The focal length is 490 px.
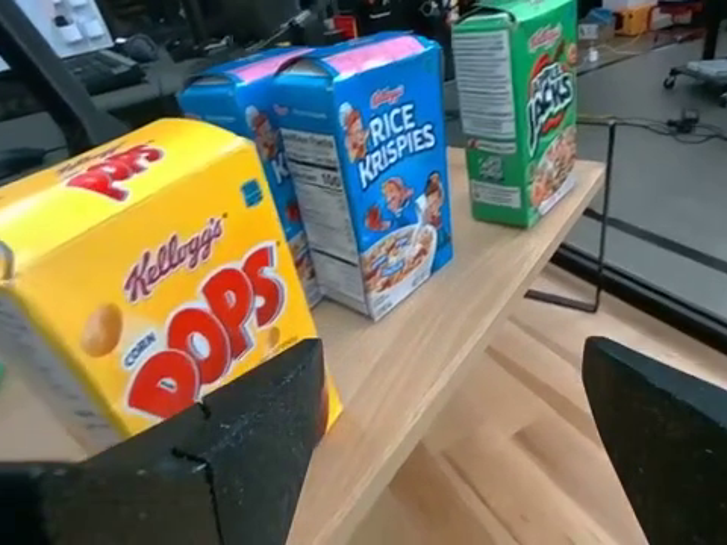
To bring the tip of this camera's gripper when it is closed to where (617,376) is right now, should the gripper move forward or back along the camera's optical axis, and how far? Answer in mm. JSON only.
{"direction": "back", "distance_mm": 21}

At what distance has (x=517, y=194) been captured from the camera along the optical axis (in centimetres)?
29.0

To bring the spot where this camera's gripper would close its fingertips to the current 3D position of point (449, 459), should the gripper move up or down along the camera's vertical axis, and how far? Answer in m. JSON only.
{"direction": "down", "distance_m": 0.116}

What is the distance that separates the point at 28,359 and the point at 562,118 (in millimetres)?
292

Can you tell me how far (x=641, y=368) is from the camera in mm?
83

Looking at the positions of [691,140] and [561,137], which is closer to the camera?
[561,137]

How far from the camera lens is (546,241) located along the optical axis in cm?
29.1

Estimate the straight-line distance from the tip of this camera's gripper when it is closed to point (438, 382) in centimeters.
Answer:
11.4

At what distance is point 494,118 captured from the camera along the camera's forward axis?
0.270 metres

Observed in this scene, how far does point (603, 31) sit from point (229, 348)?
557.9cm

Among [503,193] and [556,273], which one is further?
[556,273]

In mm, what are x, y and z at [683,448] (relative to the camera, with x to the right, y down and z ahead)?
(47, 26, 68)

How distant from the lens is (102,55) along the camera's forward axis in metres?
1.174

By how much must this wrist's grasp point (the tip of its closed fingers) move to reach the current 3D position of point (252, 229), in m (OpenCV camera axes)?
(-0.055, -0.032, 0.047)

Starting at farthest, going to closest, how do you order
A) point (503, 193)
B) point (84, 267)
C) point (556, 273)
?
point (556, 273)
point (503, 193)
point (84, 267)

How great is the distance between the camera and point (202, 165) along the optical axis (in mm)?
136

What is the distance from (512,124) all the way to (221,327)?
0.196 m

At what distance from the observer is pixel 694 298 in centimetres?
156.3

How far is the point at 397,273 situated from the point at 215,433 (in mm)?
197

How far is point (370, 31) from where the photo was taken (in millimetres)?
2242

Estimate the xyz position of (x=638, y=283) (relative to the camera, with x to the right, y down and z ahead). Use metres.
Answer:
(0.257, 0.011, 0.436)

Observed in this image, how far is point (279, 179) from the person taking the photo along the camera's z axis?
241 millimetres

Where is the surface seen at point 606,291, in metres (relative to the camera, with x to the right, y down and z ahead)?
(0.236, 0.018, 0.456)

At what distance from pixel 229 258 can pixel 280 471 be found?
81mm

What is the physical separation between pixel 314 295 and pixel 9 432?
37.2 cm

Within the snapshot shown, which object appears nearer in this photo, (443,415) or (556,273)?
(443,415)

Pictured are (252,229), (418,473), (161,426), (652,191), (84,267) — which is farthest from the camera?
(652,191)
